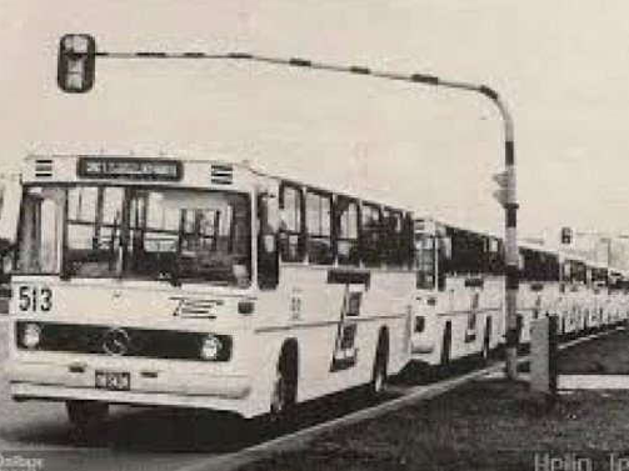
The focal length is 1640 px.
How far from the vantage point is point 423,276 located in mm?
25764

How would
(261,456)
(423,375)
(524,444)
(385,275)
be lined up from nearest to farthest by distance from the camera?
(261,456) → (524,444) → (385,275) → (423,375)

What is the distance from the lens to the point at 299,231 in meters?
16.8

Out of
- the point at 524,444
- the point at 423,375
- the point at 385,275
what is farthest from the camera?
the point at 423,375

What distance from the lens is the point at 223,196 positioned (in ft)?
49.1

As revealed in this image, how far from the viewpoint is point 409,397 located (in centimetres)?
2086

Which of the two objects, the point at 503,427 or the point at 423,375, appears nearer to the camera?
the point at 503,427

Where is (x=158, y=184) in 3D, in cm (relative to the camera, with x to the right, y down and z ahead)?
(-142, -47, 1495)

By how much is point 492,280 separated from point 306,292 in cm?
1621

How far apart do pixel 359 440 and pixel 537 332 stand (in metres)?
5.38

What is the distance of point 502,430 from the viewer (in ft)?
55.3

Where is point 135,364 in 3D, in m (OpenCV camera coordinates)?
(-1.58, 1.14, 14.46)

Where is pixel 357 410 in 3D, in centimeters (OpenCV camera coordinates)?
(53, 217, 2031)

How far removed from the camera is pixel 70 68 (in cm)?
2565

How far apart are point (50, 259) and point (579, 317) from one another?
128ft

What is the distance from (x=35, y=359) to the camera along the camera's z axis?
1472cm

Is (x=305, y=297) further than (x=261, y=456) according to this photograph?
Yes

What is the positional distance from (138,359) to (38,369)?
945 millimetres

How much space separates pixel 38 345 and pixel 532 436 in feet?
16.2

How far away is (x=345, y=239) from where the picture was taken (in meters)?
19.1

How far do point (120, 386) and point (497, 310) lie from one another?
66.3 feet

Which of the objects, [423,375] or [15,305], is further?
[423,375]

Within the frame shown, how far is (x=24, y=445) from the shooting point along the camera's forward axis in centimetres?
1444
